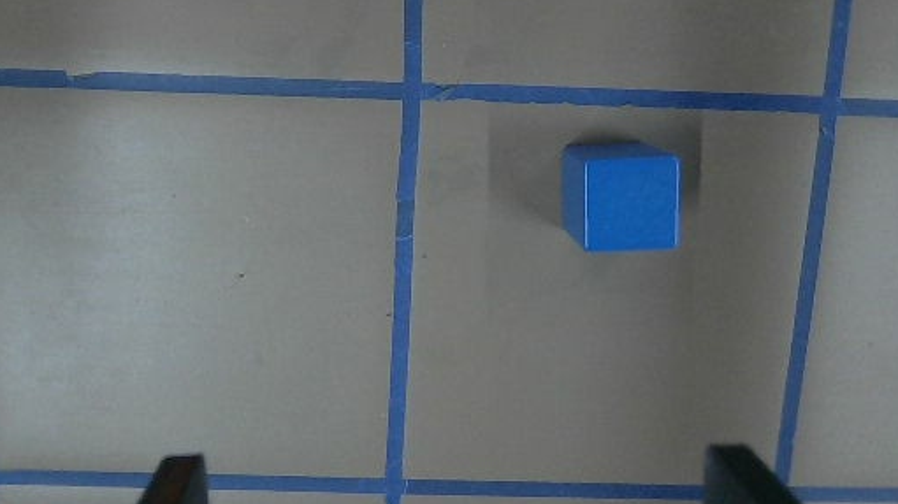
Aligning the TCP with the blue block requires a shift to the right.
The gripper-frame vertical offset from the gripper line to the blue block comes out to 2 cm up.
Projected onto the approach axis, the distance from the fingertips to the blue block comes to 26 cm.
